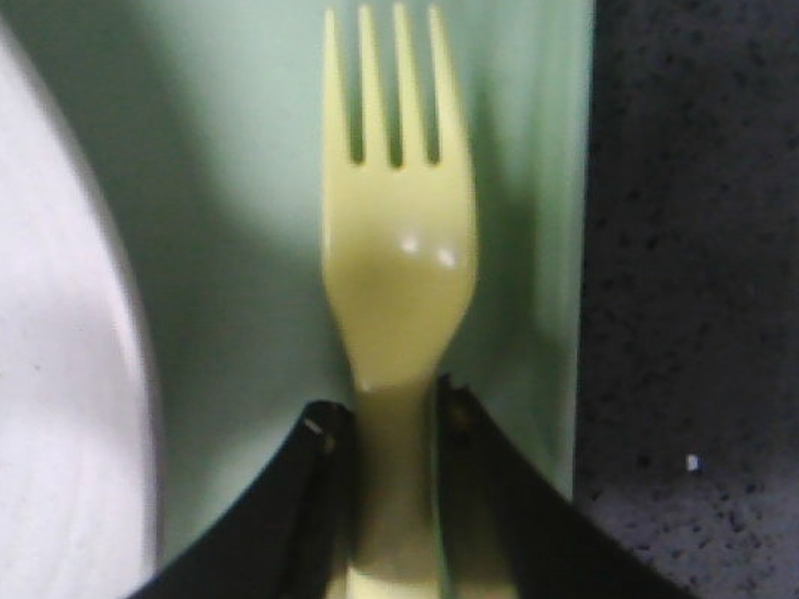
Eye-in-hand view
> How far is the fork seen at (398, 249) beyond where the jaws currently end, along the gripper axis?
About 0.6 cm, forward only.
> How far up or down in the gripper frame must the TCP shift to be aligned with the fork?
3.2 cm up in the tool frame.
